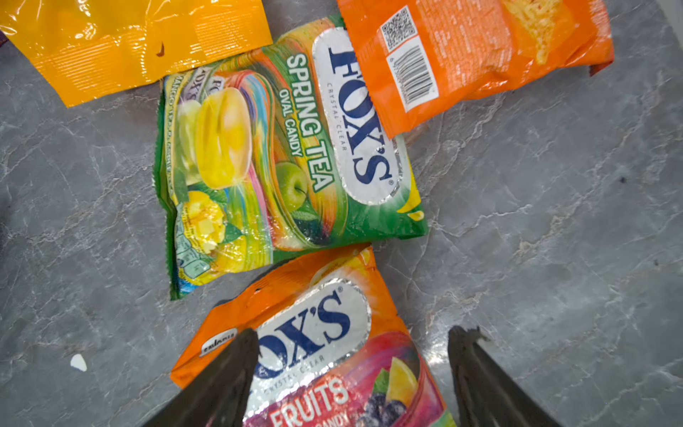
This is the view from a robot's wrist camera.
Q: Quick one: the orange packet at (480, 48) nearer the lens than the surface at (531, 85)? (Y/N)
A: Y
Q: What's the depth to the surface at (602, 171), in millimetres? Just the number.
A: 142
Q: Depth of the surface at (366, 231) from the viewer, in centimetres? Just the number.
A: 13
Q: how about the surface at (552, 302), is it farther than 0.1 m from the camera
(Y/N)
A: Y
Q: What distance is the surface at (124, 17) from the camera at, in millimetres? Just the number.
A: 133
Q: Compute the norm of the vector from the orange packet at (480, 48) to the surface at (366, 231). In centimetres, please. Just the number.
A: 10
